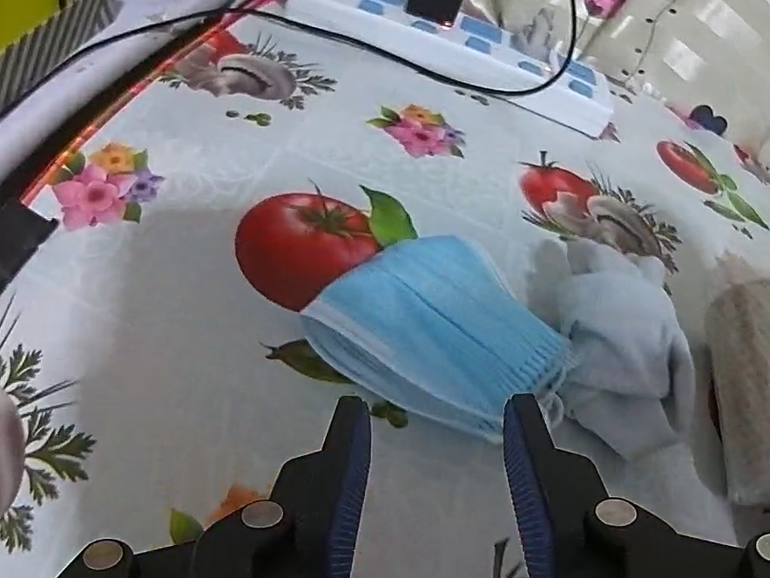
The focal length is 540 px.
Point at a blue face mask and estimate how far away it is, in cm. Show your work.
Position in the image: (426, 327)
Endpoints: (390, 401), (507, 291)
Size in the image = sqrt((507 - 390)^2 + (401 - 291)^2) = 161 px
Actual size ≈ 5.9 cm
Depth = focal length * actual size / size in the image = 540 * 5.9 / 161 = 19.8 cm
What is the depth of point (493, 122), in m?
0.35
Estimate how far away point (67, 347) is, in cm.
16.0
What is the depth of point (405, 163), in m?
0.29
